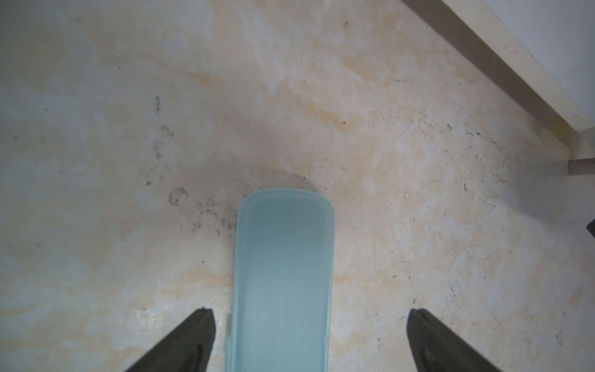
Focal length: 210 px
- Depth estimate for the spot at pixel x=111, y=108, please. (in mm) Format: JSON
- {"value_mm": 124}
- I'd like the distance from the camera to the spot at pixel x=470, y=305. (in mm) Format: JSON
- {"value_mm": 250}
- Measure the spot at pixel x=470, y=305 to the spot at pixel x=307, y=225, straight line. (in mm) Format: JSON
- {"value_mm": 237}
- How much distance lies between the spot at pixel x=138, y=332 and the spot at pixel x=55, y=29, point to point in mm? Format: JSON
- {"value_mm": 169}
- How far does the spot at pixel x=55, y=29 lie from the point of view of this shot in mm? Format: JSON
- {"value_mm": 115}
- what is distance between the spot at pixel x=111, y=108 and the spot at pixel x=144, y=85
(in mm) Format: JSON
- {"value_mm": 23}
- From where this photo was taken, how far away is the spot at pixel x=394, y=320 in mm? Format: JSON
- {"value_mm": 207}
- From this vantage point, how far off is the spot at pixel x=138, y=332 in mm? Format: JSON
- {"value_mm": 131}
